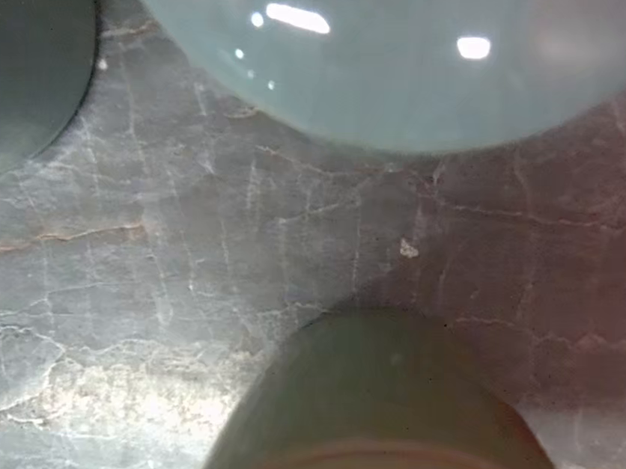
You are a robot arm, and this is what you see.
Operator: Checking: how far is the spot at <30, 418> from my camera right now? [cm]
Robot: 15.9
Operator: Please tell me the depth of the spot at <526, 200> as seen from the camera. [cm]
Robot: 14.1
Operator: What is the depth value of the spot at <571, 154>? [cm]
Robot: 13.9
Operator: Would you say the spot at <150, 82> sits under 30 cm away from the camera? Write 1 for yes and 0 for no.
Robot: 1
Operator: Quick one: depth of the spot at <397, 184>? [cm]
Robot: 14.5
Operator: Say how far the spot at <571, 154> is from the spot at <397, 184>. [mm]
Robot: 51
